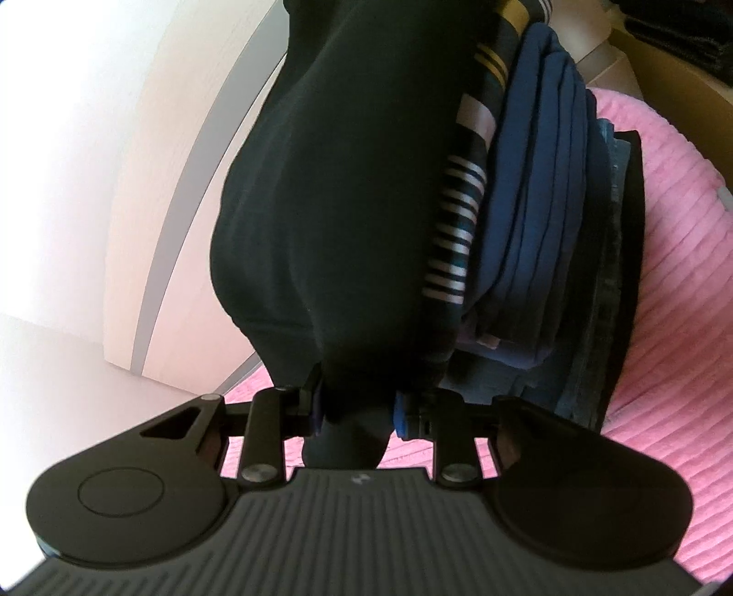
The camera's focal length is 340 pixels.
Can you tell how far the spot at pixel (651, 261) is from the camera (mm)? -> 185 millimeters
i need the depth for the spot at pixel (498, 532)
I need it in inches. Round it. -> 2 inches
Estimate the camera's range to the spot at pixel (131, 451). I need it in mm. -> 61 millimeters
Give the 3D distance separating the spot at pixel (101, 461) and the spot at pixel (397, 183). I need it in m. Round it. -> 0.12 meters
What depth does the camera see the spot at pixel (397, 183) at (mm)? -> 110 millimeters
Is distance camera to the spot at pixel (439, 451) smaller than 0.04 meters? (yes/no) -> no
